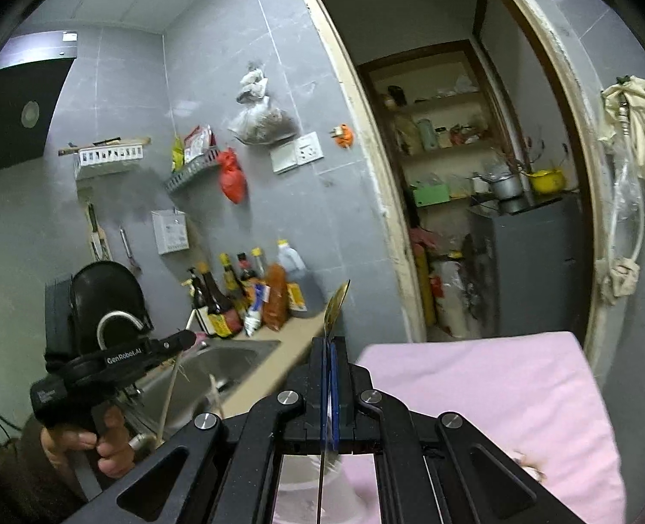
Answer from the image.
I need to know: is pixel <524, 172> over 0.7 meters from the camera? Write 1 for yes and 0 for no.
1
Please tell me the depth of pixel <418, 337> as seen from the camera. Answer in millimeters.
About 806 millimeters
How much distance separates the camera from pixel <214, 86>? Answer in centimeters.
About 79.7 centimeters
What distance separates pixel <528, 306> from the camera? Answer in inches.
About 36.1 inches
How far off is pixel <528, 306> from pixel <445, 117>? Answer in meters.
About 1.468 meters
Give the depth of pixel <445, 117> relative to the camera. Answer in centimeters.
About 162.4 centimeters
